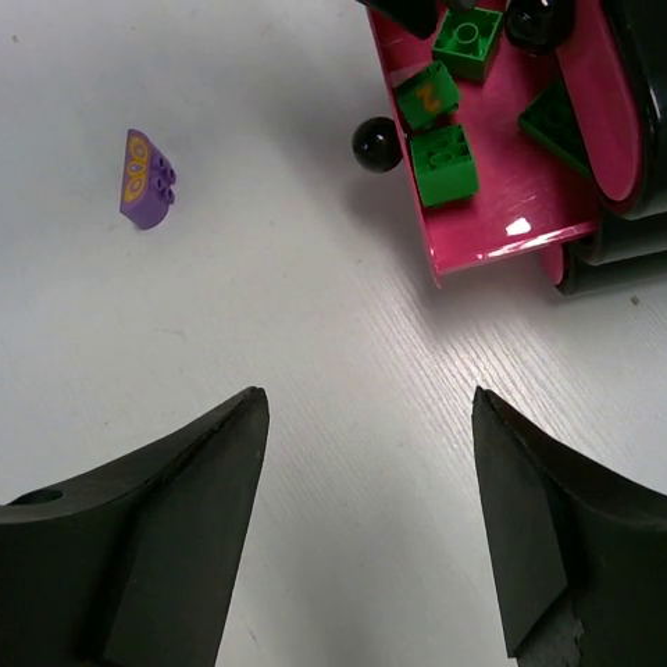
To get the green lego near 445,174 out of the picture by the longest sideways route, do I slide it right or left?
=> left
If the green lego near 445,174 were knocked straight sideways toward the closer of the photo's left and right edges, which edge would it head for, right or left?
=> right
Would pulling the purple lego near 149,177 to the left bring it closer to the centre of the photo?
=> no
